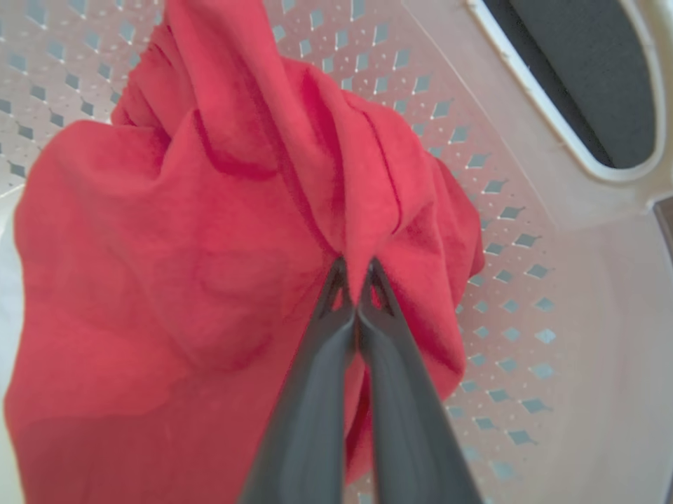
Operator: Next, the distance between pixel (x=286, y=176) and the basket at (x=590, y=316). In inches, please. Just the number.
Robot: 4.6
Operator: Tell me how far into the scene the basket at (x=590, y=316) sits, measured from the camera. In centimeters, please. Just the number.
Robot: 10.9
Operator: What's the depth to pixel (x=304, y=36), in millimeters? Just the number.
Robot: 136
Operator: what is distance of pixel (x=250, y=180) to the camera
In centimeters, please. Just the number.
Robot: 13.0
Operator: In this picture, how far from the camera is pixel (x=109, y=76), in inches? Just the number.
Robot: 5.9
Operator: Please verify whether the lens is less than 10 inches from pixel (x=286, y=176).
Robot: Yes.
